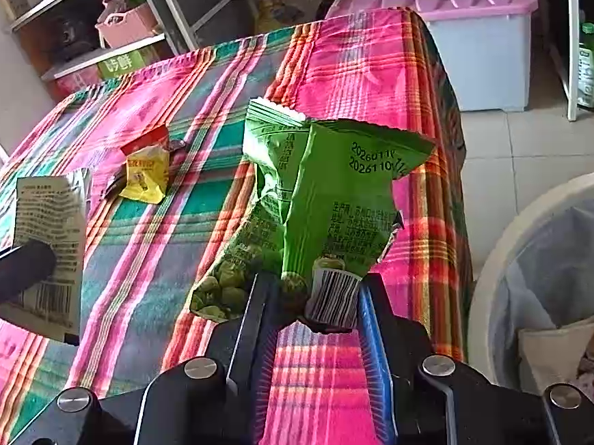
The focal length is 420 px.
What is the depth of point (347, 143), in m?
0.123
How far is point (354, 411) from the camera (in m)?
0.160
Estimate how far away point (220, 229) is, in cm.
27.2
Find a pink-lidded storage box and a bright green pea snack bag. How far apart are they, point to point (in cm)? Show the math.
Pink-lidded storage box: at (478, 9), depth ≈ 85.0 cm
Bright green pea snack bag: at (322, 218), depth ≈ 11.7 cm
Difference in the image plane ≈ 55.2 cm
Depth difference = 85.0 - 11.7 = 73.3 cm
Straight-line distance = sqrt(difference in the image plane^2 + depth difference^2) = sqrt(55.2^2 + 73.3^2) = 91.8 cm
